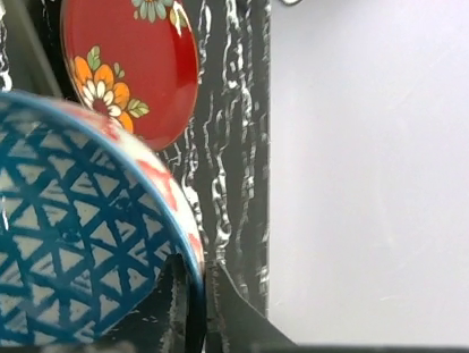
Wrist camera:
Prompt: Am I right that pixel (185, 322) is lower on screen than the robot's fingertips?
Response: Yes.

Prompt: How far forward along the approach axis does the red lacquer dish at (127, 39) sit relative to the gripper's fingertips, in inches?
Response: 10.1 inches more.

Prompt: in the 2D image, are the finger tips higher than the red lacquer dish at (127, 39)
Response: No.

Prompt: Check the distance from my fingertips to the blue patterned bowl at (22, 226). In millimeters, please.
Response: Something like 74 millimeters.

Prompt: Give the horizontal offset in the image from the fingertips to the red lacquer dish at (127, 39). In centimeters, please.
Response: Roughly 5.7 centimeters left.

